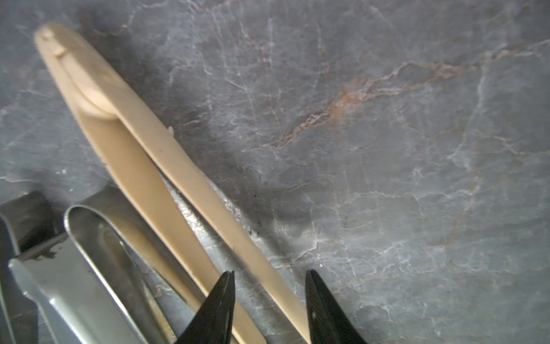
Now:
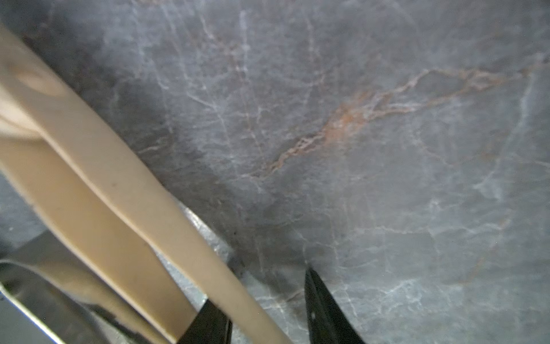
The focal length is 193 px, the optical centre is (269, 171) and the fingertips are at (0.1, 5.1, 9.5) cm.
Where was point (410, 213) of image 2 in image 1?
[397, 179]
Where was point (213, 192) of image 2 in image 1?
[239, 159]
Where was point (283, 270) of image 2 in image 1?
[293, 230]
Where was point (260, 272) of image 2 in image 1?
[274, 231]
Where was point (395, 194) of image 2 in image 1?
[385, 163]
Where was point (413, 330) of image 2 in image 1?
[405, 291]
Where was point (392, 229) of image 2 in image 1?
[384, 193]
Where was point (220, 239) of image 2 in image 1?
[242, 201]
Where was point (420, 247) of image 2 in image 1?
[407, 210]
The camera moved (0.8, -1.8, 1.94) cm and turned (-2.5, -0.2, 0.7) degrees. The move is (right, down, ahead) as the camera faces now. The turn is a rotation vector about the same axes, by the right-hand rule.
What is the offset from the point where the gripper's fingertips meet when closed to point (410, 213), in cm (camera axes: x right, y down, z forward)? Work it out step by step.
In image 1: (397, 179)
Lens distortion: small
With the camera's turn undone = (397, 179) rotated by (2.5, 0.2, -0.7) degrees = (398, 169)
Disparity in y = 169 - 213 = -44 px
Pixels from centre = 169 - 171 = -2 px
Depth = (focal length * move down - pixels from centre * move ahead) / disparity = (193 * (-1.8) - (-2) * 1.94) / (-44) = (-347.4 - (-3.88)) / (-44) = -343.52 / (-44) = 7.8 cm
Right of the camera = (x - centre x) * depth / focal length = (410 - 269) * 7.8 / 193 = 5.7 cm
Down from the camera = (y - centre y) * depth / focal length = (213 - 171) * 7.8 / 193 = 1.7 cm
Offset = (right, down, depth) - fingertips = (5.7, 1.7, 7.8) - (0.1, 5.1, 9.5) = (5.6, -3.4, -1.7) cm
Would the fingertips close on that exact spot? no
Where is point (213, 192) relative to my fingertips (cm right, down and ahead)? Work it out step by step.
In image 1: (239, 159)
Lens distortion: small
With the camera's turn undone = (239, 159) rotated by (2.5, 0.2, -0.7) degrees = (239, 151)
Disparity in y = 151 - 192 = -41 px
Pixels from centre = 151 - 171 = -20 px
Depth = (focal length * move down - pixels from centre * move ahead) / disparity = (193 * (-1.8) - (-20) * 1.94) / (-41) = (-347.4 - (-38.8)) / (-41) = -308.6 / (-41) = 7.5 cm
Right of the camera = (x - centre x) * depth / focal length = (213 - 269) * 7.5 / 193 = -2.2 cm
Down from the camera = (y - centre y) * depth / focal length = (192 - 171) * 7.5 / 193 = 0.8 cm
Offset = (right, down, depth) - fingertips = (-2.2, 0.8, 7.5) - (0.1, 5.1, 9.5) = (-2.3, -4.3, -2.0) cm
Would the fingertips close on that exact spot? no
